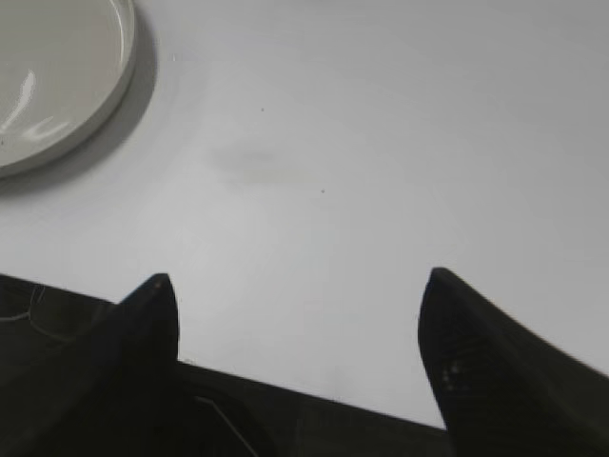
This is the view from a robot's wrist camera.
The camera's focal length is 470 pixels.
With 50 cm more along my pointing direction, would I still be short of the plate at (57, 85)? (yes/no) no
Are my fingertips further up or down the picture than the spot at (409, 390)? up
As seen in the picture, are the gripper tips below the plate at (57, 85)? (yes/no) yes
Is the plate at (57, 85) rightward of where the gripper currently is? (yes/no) no
